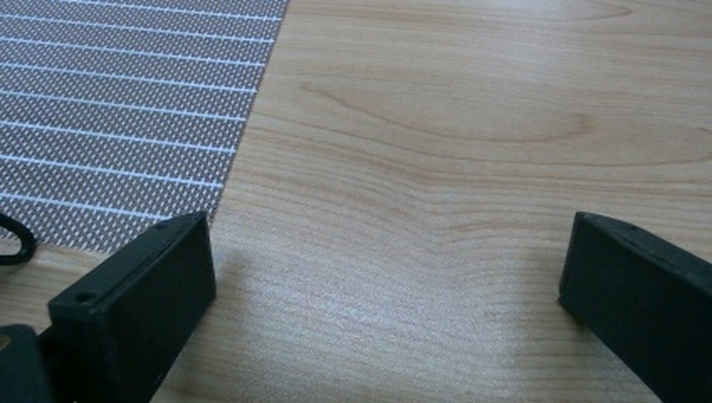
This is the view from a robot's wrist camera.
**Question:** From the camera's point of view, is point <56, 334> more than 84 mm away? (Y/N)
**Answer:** N

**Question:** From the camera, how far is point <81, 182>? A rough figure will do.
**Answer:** 112 mm

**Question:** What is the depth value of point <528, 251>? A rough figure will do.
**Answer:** 102 mm

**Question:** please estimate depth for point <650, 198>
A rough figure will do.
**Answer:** 109 mm

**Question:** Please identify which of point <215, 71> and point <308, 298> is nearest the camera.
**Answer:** point <308, 298>

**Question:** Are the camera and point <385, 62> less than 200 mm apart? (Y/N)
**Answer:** Y

